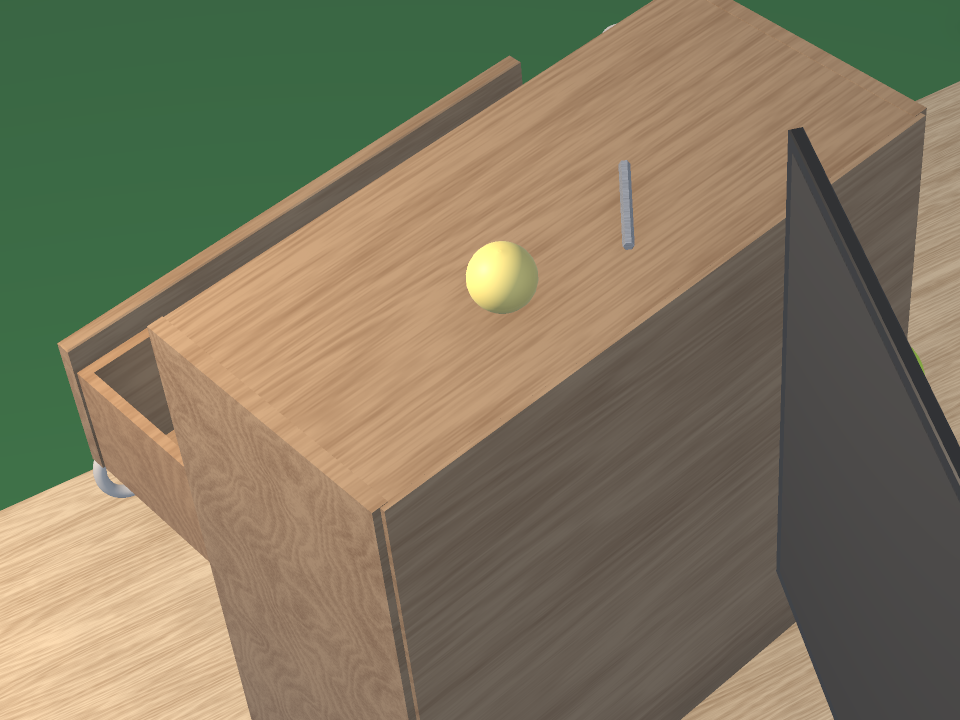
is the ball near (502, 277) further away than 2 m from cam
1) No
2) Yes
1
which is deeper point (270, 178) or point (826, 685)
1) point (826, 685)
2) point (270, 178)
2
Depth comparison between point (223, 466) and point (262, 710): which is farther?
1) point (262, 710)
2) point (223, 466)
1
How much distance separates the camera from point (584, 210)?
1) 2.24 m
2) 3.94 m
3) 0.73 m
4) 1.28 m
4
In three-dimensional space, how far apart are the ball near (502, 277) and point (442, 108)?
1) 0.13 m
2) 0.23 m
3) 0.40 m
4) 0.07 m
3
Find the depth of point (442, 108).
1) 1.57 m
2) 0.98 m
1
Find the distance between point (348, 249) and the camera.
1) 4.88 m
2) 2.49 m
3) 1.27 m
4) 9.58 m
3
